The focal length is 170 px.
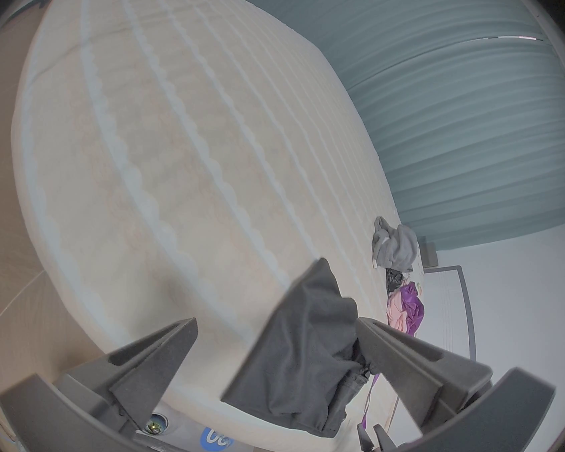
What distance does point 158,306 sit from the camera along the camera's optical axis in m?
0.10

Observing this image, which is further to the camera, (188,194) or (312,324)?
(312,324)

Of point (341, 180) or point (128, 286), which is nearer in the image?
point (128, 286)

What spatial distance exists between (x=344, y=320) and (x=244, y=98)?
0.37 meters

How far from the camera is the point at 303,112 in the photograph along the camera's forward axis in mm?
349

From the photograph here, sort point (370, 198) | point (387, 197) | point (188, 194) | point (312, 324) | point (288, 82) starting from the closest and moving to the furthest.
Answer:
point (188, 194)
point (312, 324)
point (288, 82)
point (370, 198)
point (387, 197)

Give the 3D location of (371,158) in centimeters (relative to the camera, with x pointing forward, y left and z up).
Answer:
(83.1, -46.7, 36.1)

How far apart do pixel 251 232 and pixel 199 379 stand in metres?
0.15

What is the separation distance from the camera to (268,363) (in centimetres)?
14.7

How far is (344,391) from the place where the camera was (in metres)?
0.21

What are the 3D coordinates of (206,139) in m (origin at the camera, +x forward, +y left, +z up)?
(0.166, 0.080, 0.094)

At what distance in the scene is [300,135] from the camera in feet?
1.02

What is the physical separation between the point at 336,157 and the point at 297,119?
151 millimetres

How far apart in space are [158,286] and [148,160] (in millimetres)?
104

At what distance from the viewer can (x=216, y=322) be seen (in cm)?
13.2

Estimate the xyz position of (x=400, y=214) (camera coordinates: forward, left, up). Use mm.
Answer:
(1481, -1127, 123)

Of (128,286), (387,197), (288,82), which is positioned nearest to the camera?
(128,286)

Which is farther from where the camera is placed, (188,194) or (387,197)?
(387,197)

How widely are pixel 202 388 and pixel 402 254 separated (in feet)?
1.86

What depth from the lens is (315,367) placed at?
17.9cm

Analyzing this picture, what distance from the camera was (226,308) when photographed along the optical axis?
5.62 inches

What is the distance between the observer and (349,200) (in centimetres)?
41.2

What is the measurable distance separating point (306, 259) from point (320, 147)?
25.6 cm
